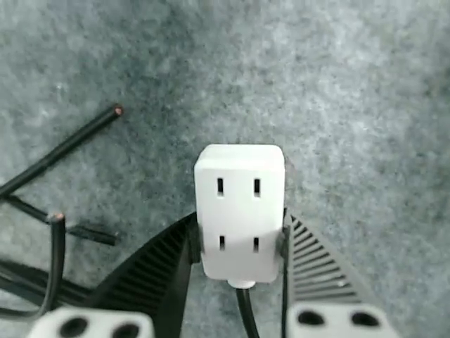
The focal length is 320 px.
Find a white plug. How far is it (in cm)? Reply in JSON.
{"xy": [240, 177], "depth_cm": 10.1}
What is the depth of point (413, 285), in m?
0.123
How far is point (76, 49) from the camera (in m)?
0.096
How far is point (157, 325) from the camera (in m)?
0.077
